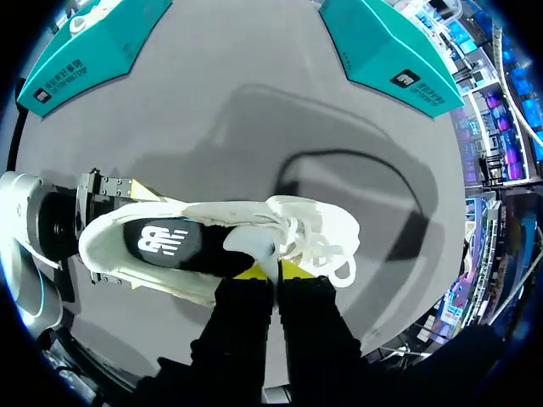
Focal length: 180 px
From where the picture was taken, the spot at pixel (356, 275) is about 25.3 cm away.
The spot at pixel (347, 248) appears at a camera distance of 17.5 cm.
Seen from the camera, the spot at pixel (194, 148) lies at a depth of 20.9 cm.
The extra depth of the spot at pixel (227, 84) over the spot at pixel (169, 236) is 6.3 cm.
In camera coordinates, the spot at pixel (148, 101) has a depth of 19.3 cm.
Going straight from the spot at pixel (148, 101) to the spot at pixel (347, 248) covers 33.2 cm.
